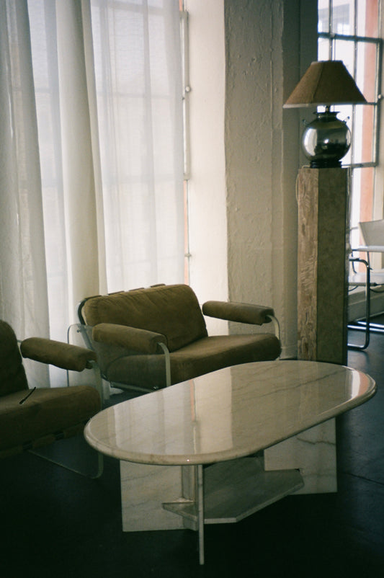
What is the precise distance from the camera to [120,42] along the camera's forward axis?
3.80 metres

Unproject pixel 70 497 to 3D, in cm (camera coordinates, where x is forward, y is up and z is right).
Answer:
(282, -87, -51)

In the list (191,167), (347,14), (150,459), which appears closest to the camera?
(150,459)

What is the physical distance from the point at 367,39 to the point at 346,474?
13.6ft

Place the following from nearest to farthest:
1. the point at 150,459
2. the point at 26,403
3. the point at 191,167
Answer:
the point at 150,459
the point at 26,403
the point at 191,167

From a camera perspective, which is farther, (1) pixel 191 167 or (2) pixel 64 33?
(1) pixel 191 167

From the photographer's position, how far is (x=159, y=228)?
417 centimetres

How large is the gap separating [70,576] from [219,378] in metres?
1.03

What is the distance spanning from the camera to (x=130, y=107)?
3.91 metres

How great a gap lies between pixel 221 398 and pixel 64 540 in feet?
2.55

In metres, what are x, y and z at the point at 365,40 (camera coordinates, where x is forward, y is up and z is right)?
(5.80, 2.12, 1.48)

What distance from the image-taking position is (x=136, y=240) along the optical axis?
4039 mm

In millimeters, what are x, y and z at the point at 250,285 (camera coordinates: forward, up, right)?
(4586, 22, 394)

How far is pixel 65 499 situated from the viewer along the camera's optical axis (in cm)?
280

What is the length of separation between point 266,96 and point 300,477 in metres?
2.65

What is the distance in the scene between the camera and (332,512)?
2.63 meters

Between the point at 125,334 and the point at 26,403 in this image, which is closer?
the point at 26,403

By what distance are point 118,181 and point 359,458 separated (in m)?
1.98

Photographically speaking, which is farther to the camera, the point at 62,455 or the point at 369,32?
the point at 369,32

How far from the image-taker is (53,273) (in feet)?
12.0

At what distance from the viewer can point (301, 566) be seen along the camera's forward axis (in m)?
2.28

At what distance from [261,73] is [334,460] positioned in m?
2.65

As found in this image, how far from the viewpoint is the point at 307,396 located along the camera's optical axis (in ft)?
8.63
